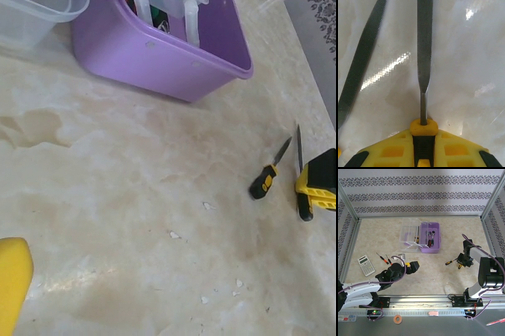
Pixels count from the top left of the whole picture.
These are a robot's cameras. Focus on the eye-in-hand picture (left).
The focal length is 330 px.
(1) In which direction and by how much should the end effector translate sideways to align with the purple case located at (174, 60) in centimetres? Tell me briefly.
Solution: Just about 1.7 centimeters to the left.
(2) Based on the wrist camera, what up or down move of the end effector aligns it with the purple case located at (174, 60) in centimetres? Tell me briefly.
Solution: Should be 1.4 centimeters up.
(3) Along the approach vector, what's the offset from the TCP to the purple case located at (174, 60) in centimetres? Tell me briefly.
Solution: Roughly 18.4 centimeters ahead of the tips.
